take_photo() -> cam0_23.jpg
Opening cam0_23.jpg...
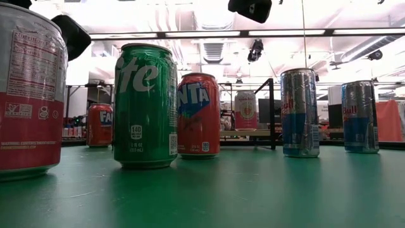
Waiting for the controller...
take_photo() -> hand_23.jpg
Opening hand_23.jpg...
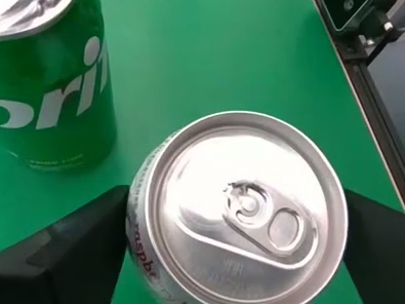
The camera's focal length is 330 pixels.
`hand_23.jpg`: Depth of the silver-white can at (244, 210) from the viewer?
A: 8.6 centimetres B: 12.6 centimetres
A

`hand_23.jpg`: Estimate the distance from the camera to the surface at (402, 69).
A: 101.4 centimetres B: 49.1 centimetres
B

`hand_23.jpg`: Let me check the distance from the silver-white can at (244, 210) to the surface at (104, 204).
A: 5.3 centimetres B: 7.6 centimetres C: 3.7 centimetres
C

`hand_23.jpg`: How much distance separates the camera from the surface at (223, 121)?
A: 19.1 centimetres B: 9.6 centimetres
B

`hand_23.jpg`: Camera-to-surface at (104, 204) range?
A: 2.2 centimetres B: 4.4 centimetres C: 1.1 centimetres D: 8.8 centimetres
D

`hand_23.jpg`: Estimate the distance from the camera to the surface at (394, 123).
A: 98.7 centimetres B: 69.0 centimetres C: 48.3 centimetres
C

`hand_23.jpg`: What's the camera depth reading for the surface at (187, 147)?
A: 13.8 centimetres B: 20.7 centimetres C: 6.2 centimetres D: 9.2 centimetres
D

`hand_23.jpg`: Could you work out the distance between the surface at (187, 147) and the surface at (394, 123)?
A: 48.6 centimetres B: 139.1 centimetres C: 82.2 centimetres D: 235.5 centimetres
A

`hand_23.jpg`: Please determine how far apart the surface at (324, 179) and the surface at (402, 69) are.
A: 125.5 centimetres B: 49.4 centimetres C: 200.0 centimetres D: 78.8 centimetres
B

